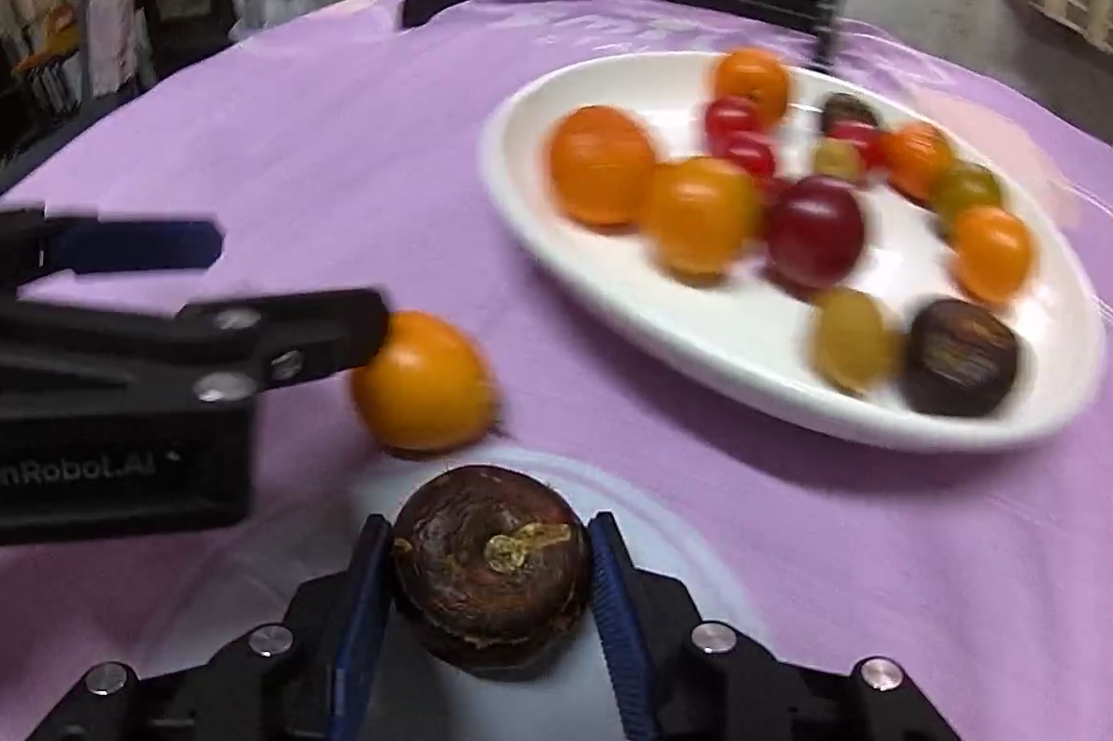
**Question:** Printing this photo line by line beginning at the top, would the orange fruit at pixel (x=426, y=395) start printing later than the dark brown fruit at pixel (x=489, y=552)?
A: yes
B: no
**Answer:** B

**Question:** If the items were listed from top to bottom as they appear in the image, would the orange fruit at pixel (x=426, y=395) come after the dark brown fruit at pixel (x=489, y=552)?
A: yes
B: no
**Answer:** B

